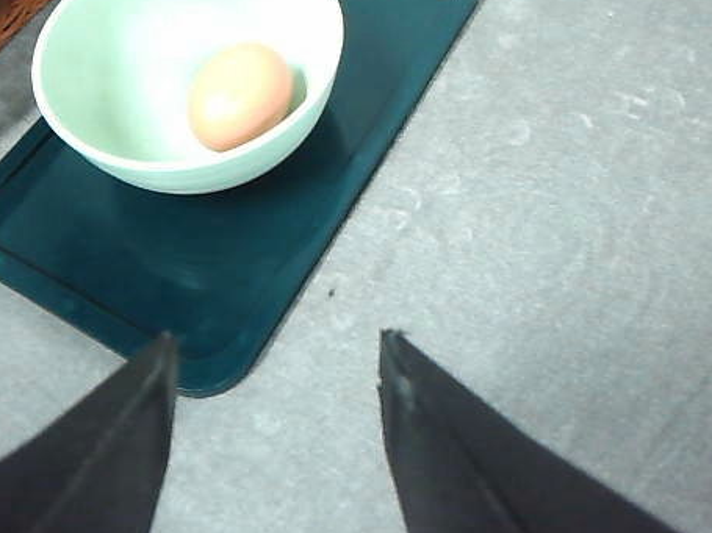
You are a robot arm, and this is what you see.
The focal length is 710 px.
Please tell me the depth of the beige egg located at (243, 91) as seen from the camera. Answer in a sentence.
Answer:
The beige egg located at (243, 91) lies at roughly 12.3 in from the camera.
